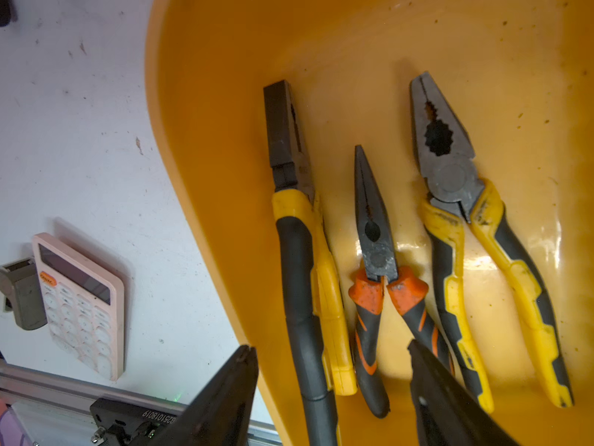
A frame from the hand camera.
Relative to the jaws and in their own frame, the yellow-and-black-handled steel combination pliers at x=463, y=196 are 62 mm to the right, 45 mm up and 44 mm forward.
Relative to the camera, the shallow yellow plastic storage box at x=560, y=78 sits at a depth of 104 mm.
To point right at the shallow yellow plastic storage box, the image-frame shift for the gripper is up.
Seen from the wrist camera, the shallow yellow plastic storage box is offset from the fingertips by 97 mm to the right.
